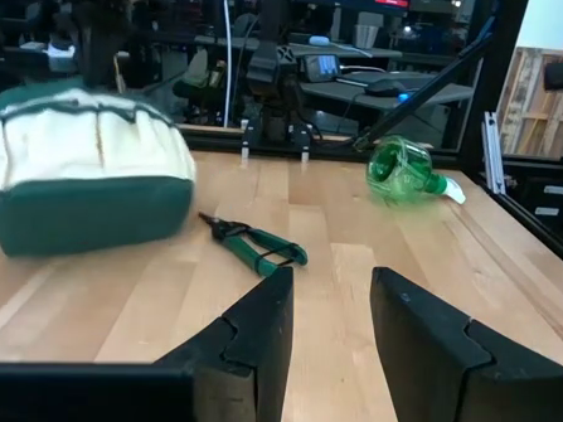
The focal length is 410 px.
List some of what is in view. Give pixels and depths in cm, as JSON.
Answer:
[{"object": "bottle", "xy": [403, 173], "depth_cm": 58.9}, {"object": "shears", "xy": [238, 245], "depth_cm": 43.3}, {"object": "bag", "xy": [82, 169], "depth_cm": 36.5}]

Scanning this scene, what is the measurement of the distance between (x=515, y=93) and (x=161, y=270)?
12.053 ft

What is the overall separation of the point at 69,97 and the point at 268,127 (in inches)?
15.17

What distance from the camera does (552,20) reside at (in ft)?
9.734

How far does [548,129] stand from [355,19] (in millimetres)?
2371

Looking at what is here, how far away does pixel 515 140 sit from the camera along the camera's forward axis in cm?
343.6

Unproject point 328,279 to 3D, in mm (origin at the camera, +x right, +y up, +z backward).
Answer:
(47, -68, -410)

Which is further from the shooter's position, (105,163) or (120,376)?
(105,163)

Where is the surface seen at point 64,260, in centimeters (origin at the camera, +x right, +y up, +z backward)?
(-21.1, -4.8, -40.2)

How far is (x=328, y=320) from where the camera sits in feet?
1.152

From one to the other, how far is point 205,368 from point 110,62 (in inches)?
18.34

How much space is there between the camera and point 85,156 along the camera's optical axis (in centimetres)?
37.1

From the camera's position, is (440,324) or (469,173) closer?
(440,324)

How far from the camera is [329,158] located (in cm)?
76.5

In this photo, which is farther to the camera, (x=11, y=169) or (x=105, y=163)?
(x=105, y=163)

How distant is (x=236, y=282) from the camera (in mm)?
391

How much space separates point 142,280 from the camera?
384mm

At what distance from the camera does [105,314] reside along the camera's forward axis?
0.337 m
